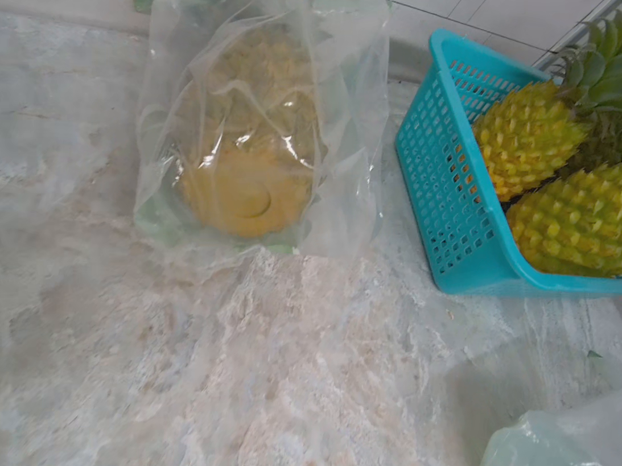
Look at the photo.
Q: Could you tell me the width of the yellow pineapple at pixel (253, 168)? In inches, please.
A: 3.3in
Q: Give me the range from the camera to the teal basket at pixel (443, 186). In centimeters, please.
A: 36.8cm
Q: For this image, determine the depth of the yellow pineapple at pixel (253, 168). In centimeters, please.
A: 21.9cm
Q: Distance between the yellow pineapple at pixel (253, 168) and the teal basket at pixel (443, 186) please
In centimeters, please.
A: 23.0cm
